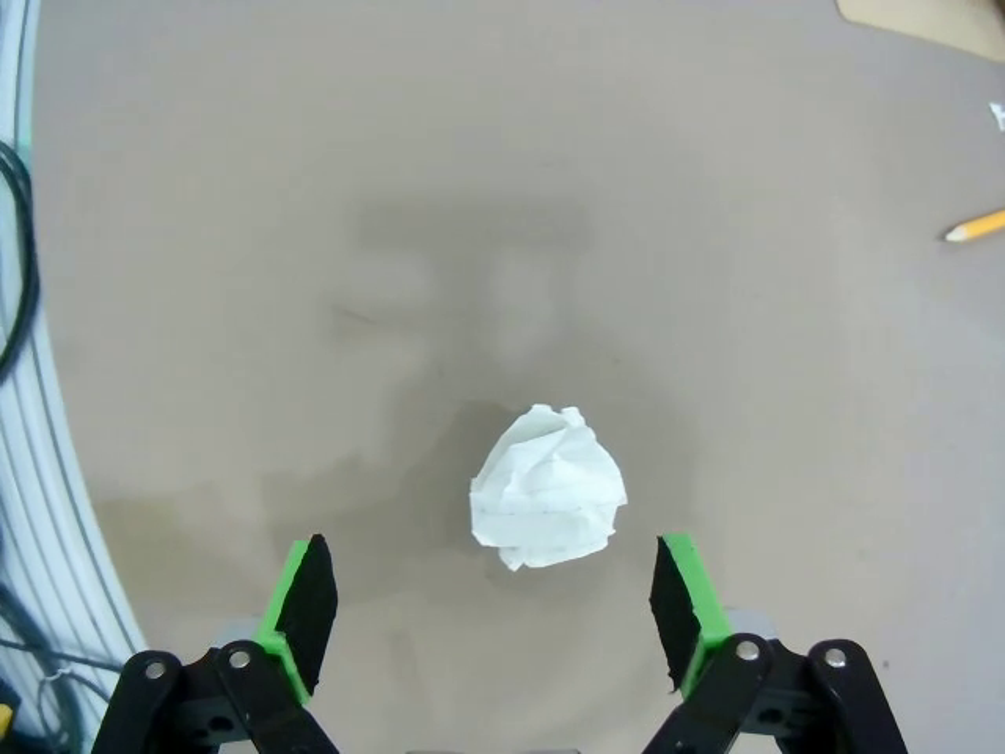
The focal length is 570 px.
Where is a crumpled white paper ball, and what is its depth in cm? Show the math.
Pixel: (545, 486)
Edge pixels: (479, 541), (605, 450)
Apparent size = sqrt((605 - 479)^2 + (541 - 450)^2) = 155 px
Actual size: about 4.6 cm
Distance from the camera = focal length * actual size / apparent size = 570 * 4.6 / 155 = 16.9 cm
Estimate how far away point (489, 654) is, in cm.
20.4
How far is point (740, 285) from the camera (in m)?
0.19
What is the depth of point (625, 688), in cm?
21.1
